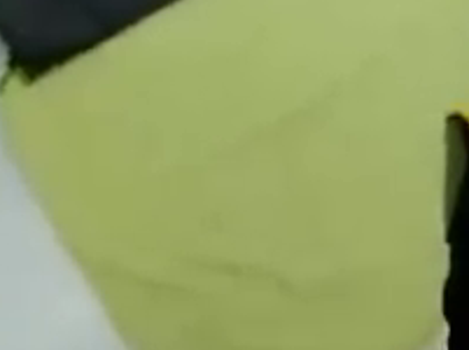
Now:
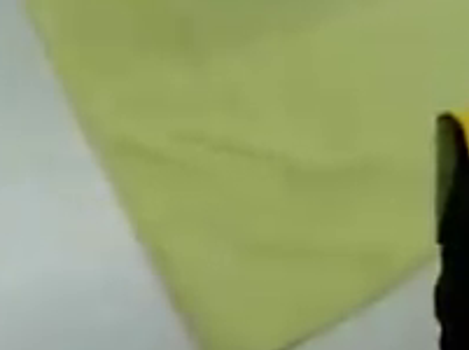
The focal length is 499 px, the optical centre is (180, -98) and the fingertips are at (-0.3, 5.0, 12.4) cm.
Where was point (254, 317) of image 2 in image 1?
out of view
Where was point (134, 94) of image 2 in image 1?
[119, 225]
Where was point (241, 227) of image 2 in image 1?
[237, 346]
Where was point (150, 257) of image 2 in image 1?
out of view
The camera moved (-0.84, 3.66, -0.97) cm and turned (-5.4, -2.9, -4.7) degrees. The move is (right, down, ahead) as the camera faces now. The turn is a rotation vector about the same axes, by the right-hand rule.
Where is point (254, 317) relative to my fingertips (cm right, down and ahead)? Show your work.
Same point in image 1: out of view, so can't triangulate
Estimated depth ≈ 13.5 cm
Right of the camera ≈ 2.7 cm
Down from the camera ≈ 15.3 cm
From the fingertips = (right, down, depth) - fingertips = (2.7, 15.3, 13.5) - (-0.3, 5.0, 12.4) = (3.0, 10.3, 1.1) cm
Between the fingers? no
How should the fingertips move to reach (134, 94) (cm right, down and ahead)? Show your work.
Same point in image 1: (119, 225)
Lens distortion: too large to triangulate
Estimated depth ≈ 22.3 cm
Right of the camera ≈ -2.2 cm
Down from the camera ≈ 9.1 cm
From the fingertips = (right, down, depth) - fingertips = (-2.2, 9.1, 22.3) - (-0.3, 5.0, 12.4) = (-1.9, 4.1, 9.9) cm
Between the fingers? no
